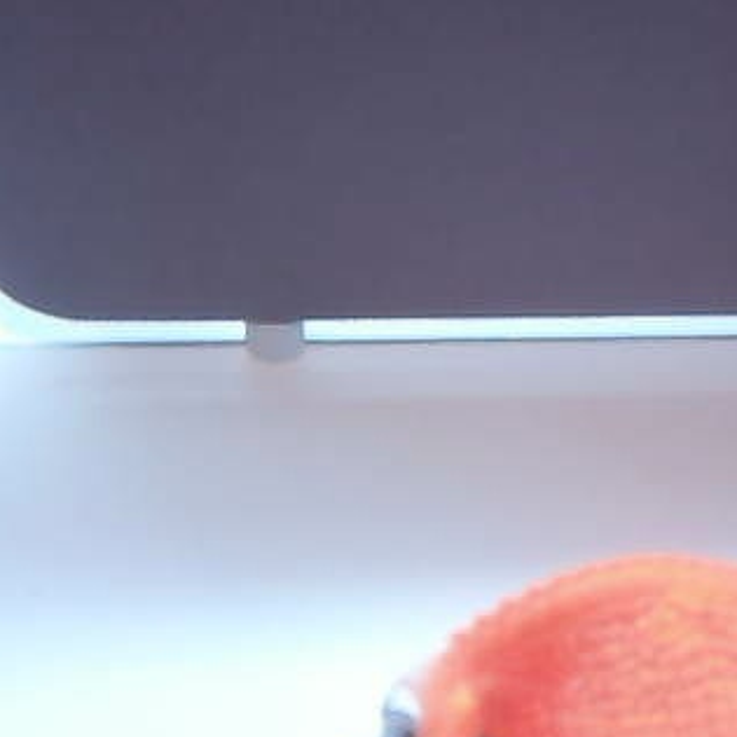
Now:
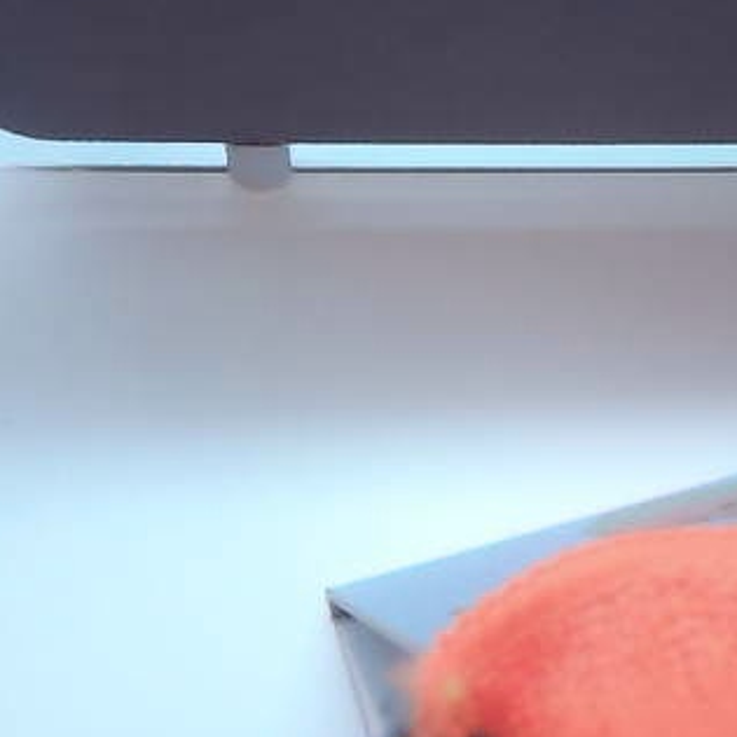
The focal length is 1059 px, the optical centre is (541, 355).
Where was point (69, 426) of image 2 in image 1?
[90, 598]
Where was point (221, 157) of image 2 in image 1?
[240, 332]
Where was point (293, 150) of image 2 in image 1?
[307, 324]
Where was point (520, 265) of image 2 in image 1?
[521, 433]
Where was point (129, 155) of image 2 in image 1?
[152, 330]
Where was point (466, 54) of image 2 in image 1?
[472, 241]
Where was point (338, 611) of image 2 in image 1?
out of view
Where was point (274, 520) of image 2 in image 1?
[288, 691]
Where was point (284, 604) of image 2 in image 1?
out of view
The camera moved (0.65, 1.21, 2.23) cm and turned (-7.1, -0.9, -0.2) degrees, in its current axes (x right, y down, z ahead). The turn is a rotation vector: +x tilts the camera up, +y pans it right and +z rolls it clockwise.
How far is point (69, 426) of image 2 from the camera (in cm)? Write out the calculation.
Match in image 1: (90, 598)
Lens distortion: small
Without the rotation = (90, 598) rotated by (7.1, 0.9, 0.2) degrees = (118, 460)
Shift in x = 118 - 69 = 49 px
Pixels from centre = 118 - 541 = -423 px
Depth = (focal length * move right - pixels from centre * move ahead) / shift = (1059 * 0.65 - (-423) * 2.23) / 49 = (688.35 - (-943.29)) / 49 = 1631.64 / 49 = 33.3 cm
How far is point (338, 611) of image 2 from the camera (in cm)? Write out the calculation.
Match in image 1: out of view, so can't triangulate
Estimated depth ≈ 29.8 cm
